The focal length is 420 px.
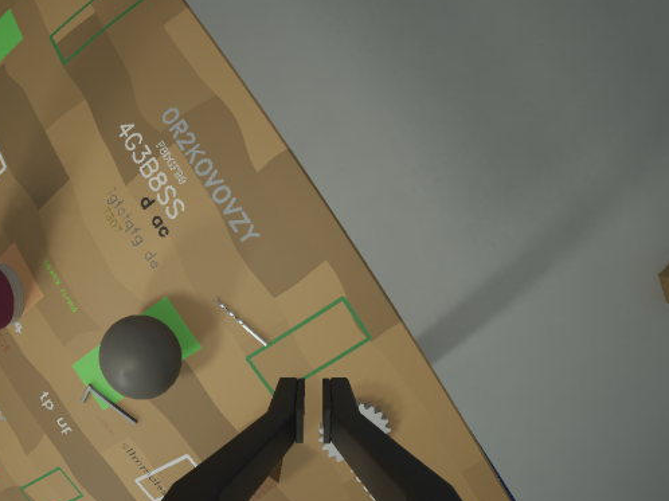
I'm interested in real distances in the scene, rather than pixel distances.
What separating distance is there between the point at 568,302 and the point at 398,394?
1127 millimetres

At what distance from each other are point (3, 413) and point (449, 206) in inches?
43.34

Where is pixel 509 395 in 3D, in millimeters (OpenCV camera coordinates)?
(562, 455, 1201)

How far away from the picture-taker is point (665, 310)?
1.197 meters

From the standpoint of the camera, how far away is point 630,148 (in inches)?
44.98

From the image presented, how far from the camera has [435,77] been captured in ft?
3.644

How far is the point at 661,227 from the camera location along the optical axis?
1.169 metres

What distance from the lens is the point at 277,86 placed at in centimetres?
110.2

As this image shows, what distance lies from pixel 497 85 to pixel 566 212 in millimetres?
435

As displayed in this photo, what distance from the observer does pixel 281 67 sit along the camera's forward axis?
1.098 m

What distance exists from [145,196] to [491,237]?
1055mm

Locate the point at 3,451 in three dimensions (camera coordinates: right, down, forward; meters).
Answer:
(-0.331, 0.203, 0.293)

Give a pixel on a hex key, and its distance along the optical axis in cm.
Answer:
(108,402), 28.6 cm

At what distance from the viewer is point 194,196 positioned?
0.278m

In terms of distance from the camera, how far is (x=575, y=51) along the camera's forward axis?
1.111 meters

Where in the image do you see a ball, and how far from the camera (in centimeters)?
(140, 357), 23.2 centimeters
